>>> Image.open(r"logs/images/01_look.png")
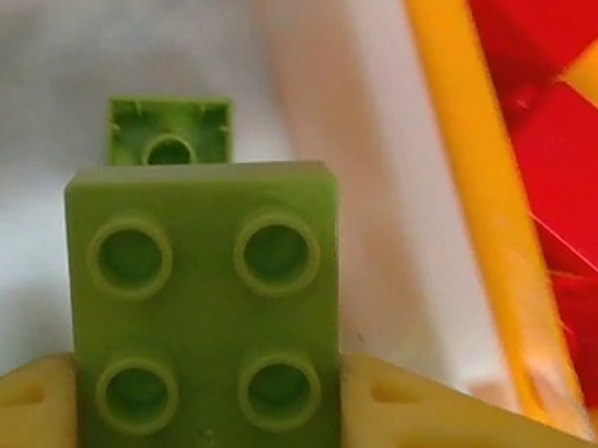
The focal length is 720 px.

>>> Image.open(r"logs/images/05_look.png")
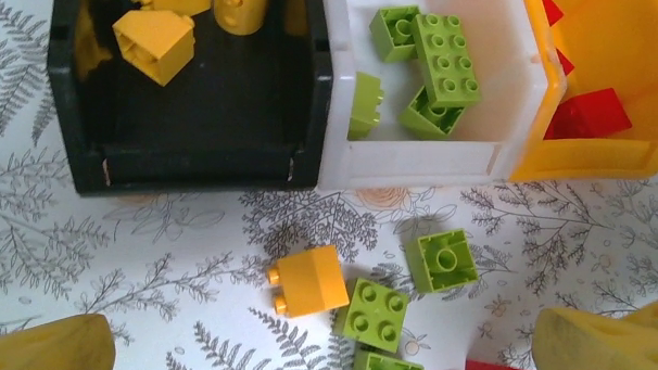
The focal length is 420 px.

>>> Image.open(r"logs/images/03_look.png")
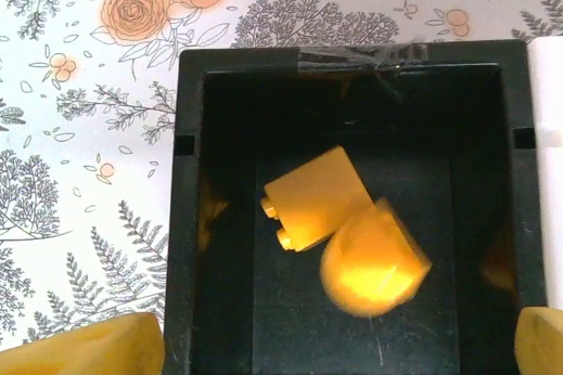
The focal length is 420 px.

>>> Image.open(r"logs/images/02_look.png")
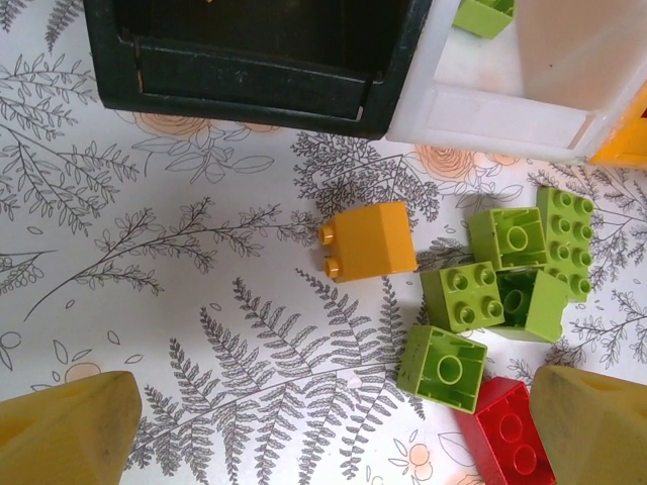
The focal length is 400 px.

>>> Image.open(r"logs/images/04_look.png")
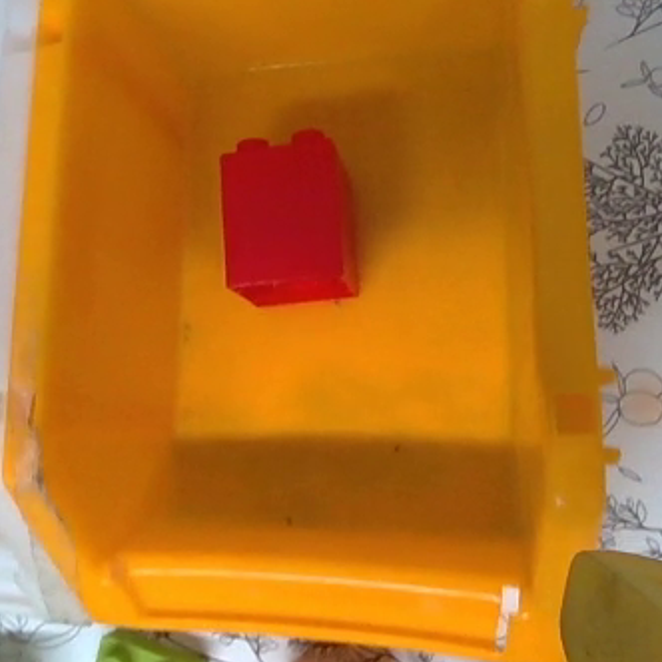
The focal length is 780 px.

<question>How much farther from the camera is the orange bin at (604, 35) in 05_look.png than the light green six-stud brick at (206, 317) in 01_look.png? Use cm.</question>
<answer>23.1</answer>
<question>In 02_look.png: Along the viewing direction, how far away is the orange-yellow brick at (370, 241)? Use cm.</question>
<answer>17.4</answer>
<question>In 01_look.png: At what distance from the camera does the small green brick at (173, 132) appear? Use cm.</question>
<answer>17.6</answer>
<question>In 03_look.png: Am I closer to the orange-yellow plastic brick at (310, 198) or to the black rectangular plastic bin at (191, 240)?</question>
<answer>black rectangular plastic bin</answer>
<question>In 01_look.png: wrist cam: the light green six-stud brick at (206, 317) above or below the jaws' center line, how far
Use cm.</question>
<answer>up 1.6</answer>
